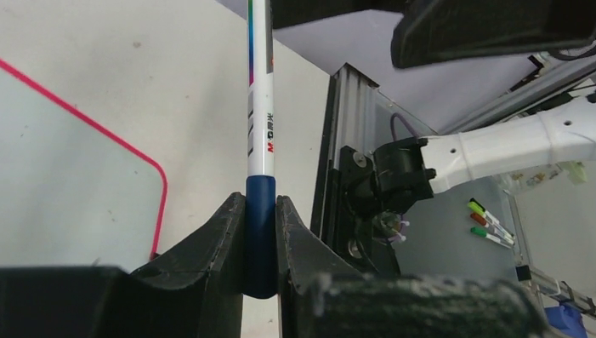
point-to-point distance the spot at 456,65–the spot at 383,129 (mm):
192
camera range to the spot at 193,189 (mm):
444
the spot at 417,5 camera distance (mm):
120
